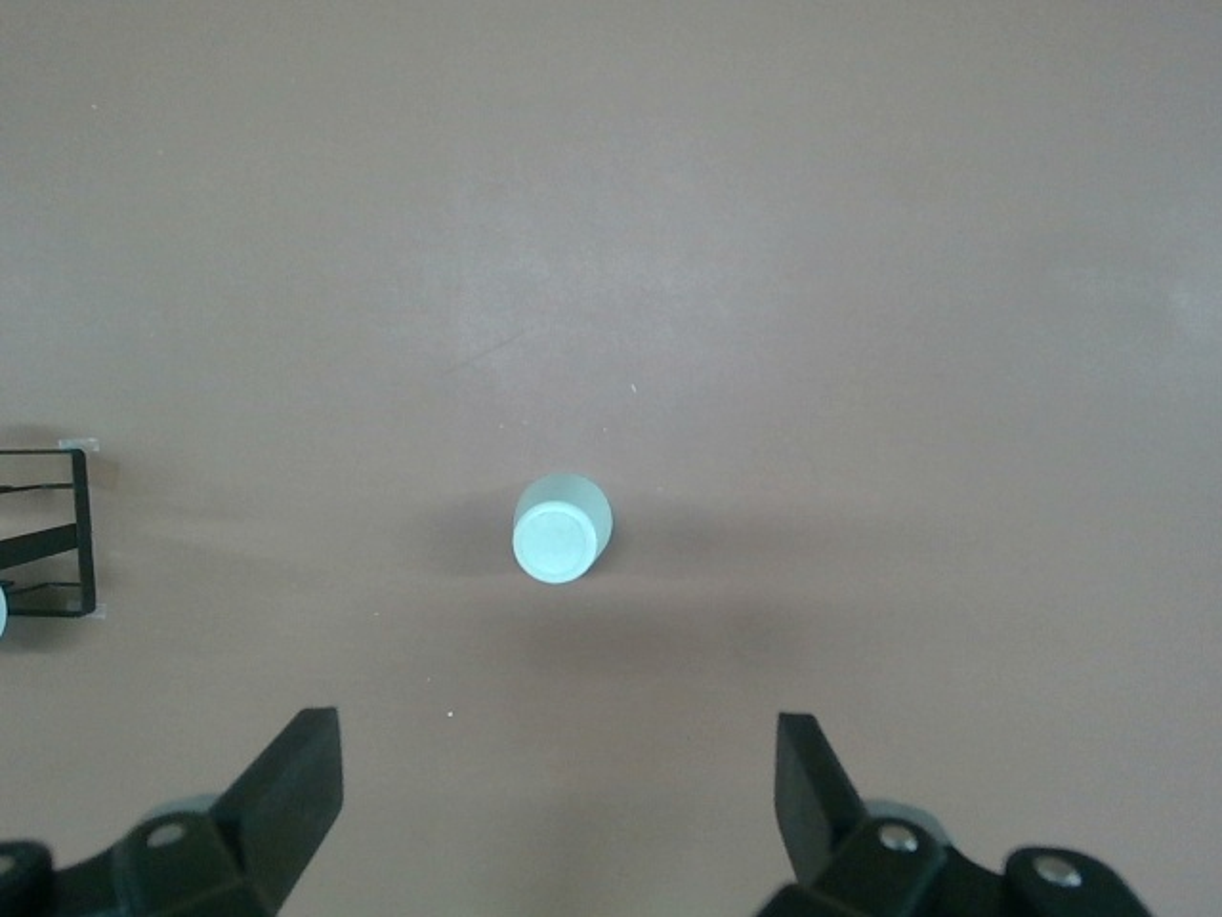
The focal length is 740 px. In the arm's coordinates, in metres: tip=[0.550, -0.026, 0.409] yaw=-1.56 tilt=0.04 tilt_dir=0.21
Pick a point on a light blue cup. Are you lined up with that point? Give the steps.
Light blue cup: at (562, 520)
Where the gripper would land: (600, 506)
Gap right in the picture ≈ -0.025 m
Gap up in the picture ≈ -0.003 m
Picture right, in the arm's axes = (cos(yaw), sin(yaw)) = (cos(-1.56), sin(-1.56)) = (0.011, -1.000)
Picture up, in the arm's axes = (-sin(yaw), cos(yaw)) = (1.000, 0.011)
Move = gap right × picture right + gap up × picture up = -0.025 × (0.011, -1.000) + (-0.003) × (1.000, 0.011) = (-0.003, 0.025) m
New position = tip + move = (0.550, -0.026) + (-0.003, 0.025) = (0.547, -0.001) m
Distance to move = √((-0.003)² + 0.025²) = 0.025 m
Lined up (within 0.02 m)? 0.025 ≥ 0.02, so no
